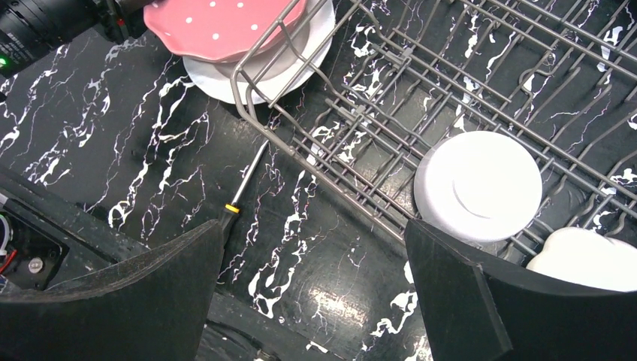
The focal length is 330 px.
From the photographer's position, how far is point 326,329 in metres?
0.335

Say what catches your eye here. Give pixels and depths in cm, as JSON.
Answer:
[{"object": "cream dish", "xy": [587, 259], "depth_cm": 26.2}, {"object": "upturned white bowl", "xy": [476, 184], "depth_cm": 26.9}]

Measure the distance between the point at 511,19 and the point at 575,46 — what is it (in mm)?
68

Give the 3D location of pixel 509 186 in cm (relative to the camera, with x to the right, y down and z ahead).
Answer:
(15.6, 0.2, 26.5)

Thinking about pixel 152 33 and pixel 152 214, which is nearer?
pixel 152 214

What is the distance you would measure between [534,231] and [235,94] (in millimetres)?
309

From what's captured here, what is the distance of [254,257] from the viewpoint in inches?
14.21

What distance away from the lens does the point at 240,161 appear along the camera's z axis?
38.3cm

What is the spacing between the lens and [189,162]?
0.395 m

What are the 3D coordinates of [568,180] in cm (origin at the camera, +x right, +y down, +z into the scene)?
(24.4, -0.3, 31.5)

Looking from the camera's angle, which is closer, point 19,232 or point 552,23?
point 552,23

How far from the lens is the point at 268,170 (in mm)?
375

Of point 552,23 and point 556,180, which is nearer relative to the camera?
point 556,180

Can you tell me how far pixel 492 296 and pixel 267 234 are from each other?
304mm

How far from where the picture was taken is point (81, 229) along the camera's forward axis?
16.32 inches

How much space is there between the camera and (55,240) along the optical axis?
410 millimetres

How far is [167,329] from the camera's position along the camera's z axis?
9.4 centimetres

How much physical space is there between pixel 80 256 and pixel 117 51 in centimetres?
27.8
